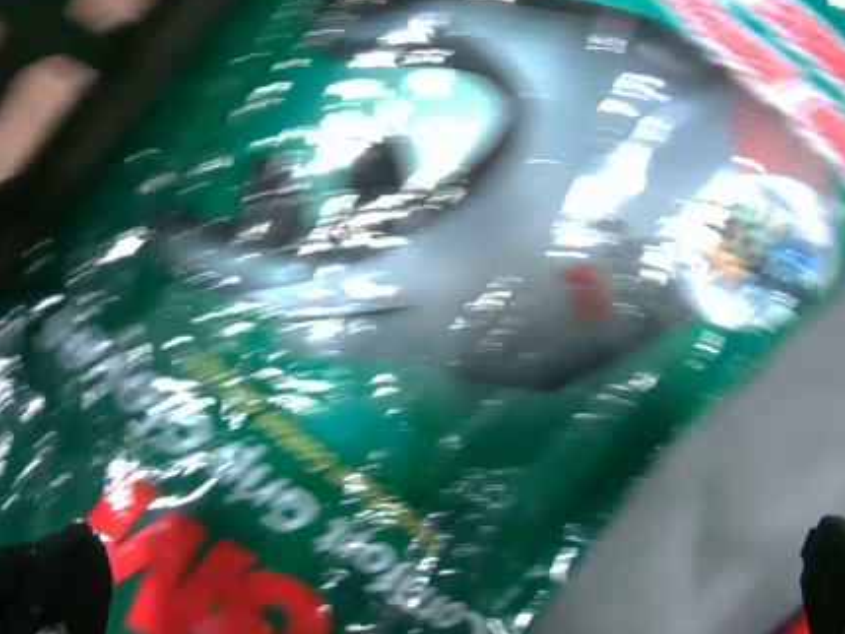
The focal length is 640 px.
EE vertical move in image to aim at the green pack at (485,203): up
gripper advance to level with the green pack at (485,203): 2.0 in
